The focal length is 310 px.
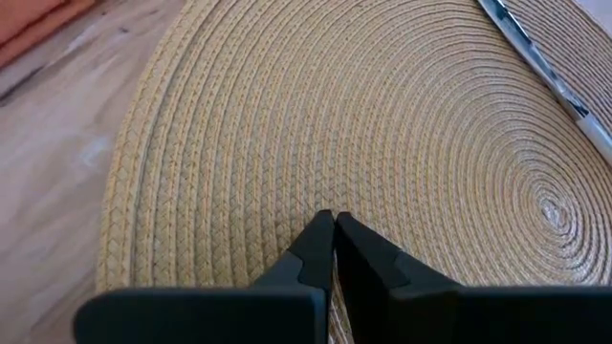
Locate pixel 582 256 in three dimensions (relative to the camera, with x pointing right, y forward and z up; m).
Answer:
(0.143, 0.159, -0.042)

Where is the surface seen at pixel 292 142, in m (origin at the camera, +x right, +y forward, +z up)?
(-0.006, 0.112, 0.012)

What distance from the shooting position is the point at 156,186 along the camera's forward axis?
0.300 ft

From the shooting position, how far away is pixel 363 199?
11.8 cm

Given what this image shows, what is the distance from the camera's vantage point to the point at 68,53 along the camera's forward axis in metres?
0.094

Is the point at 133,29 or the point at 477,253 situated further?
the point at 477,253

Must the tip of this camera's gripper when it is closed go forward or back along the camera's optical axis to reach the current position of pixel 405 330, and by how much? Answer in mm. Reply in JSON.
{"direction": "back", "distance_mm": 59}

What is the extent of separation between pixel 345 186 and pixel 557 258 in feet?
0.402

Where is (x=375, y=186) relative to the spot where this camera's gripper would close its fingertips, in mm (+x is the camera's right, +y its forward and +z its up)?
(16, 12, 15)

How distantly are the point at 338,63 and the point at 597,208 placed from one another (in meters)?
0.169

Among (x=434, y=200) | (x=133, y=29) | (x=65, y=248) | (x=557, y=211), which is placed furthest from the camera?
(x=557, y=211)

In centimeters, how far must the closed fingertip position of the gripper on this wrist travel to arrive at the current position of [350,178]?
2.1

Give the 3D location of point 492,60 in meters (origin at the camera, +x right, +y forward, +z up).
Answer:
(0.105, 0.175, 0.065)

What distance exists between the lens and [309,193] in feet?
0.360

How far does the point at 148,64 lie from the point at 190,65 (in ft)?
0.042

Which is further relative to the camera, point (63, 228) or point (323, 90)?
point (323, 90)

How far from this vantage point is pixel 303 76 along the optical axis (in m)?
0.120

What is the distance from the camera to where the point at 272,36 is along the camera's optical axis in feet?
0.389

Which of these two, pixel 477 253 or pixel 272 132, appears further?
pixel 477 253

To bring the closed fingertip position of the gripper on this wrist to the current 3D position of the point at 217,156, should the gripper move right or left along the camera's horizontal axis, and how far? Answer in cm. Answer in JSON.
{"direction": "left", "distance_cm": 4.0}

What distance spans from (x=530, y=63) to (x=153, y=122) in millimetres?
210

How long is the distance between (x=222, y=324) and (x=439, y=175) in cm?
12.4

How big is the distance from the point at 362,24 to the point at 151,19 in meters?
0.087

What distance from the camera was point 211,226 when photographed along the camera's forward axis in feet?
0.313

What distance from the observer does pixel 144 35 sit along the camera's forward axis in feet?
0.338

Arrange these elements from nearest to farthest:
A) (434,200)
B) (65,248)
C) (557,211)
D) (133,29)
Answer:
(65,248)
(133,29)
(434,200)
(557,211)

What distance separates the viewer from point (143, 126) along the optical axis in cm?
9.4
